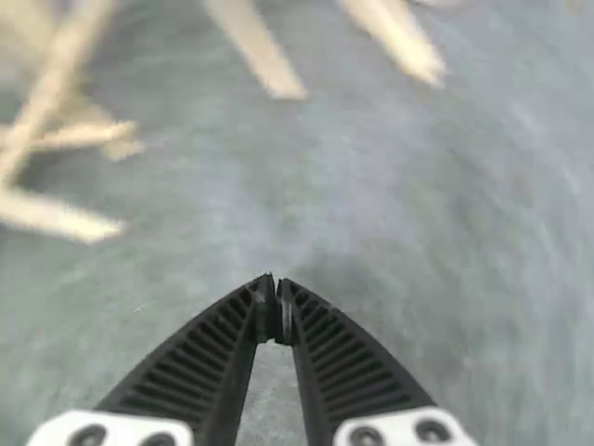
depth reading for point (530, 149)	19.3 cm.
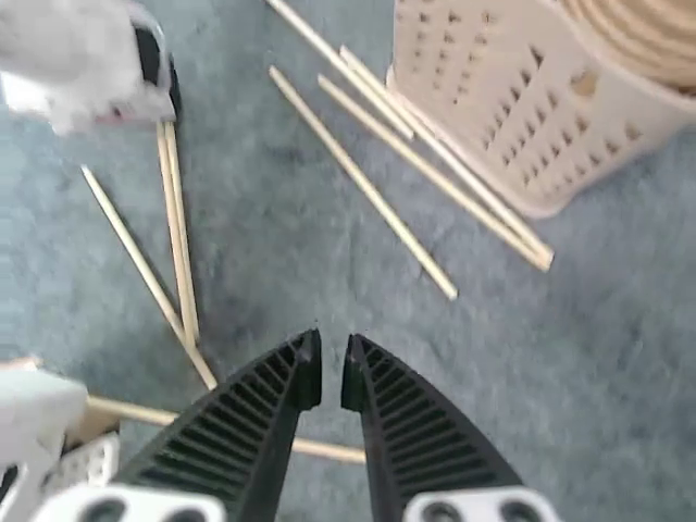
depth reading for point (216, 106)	33.4 cm.
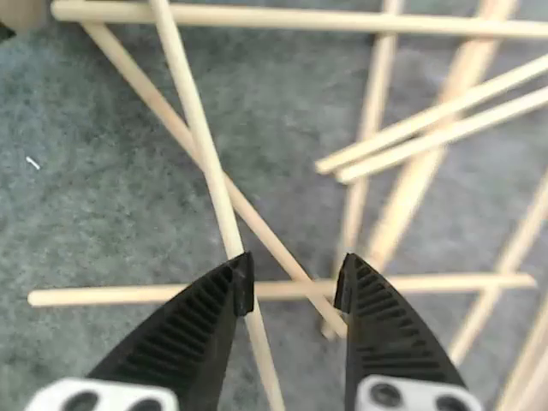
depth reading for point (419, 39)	16.2 cm.
